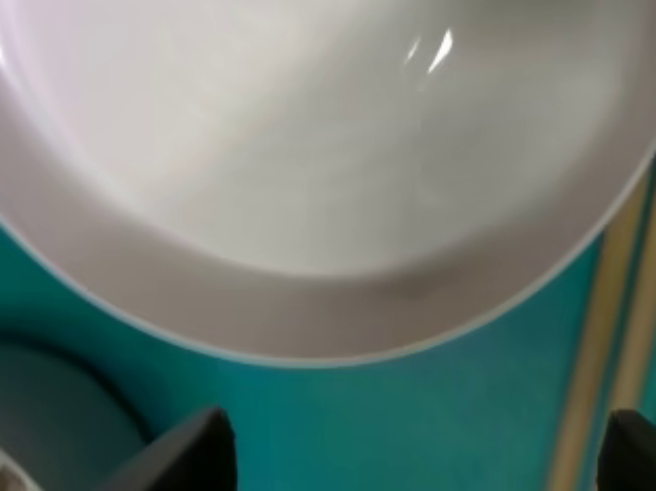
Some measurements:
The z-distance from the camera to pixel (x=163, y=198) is 7.4 inches.
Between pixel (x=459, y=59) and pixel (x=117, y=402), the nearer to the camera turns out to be pixel (x=459, y=59).
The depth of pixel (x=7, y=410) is 7.7 inches.
